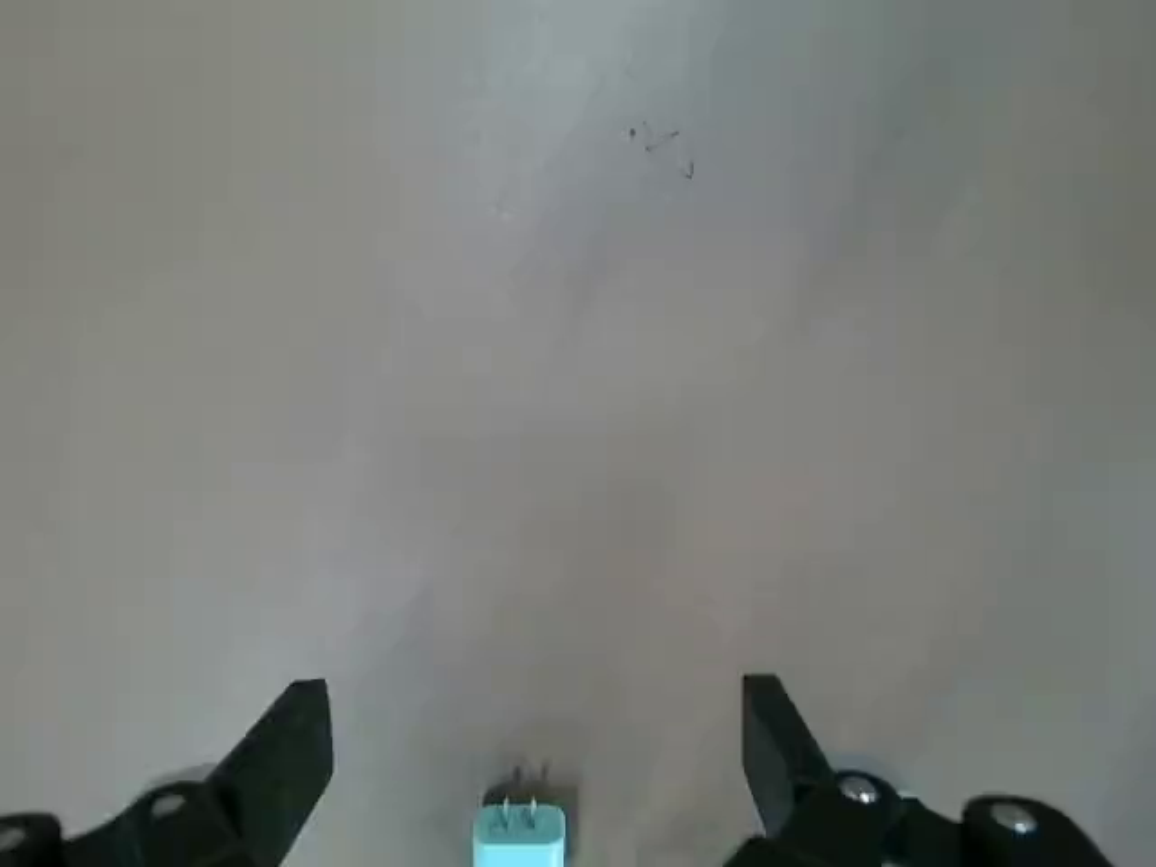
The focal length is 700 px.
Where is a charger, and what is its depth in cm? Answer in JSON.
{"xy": [526, 831], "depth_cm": 32.2}
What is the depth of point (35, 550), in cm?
30.4
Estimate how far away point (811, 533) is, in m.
0.323
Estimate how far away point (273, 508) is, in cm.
30.7
